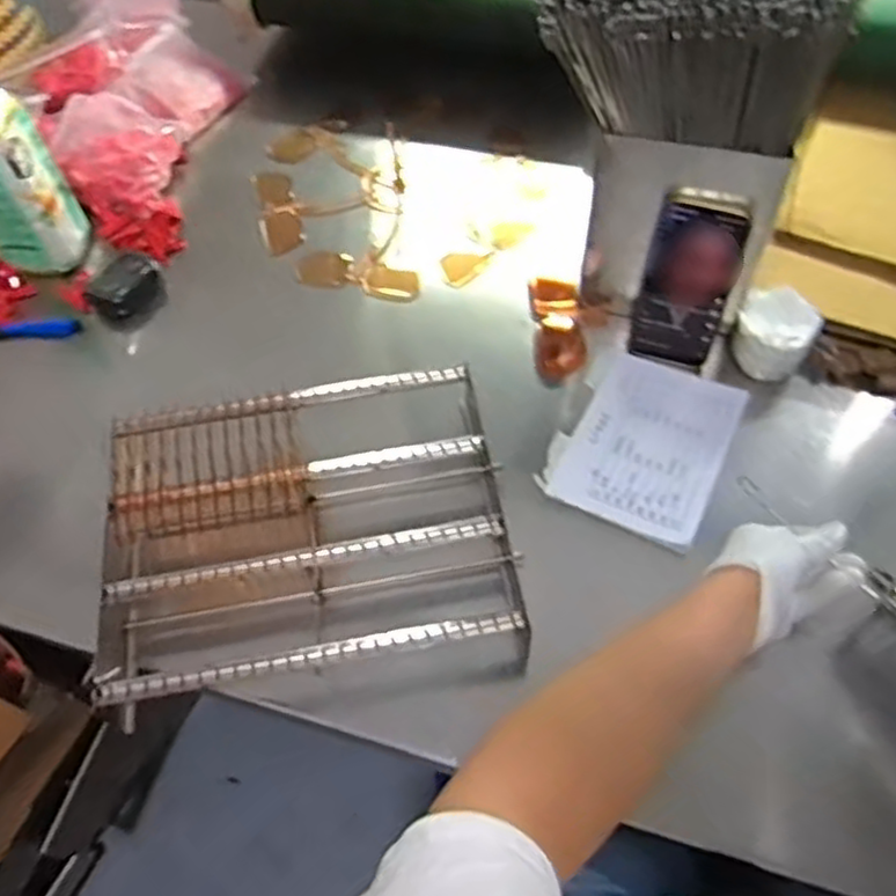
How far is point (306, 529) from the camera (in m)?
0.607
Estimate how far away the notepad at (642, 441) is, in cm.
71.9
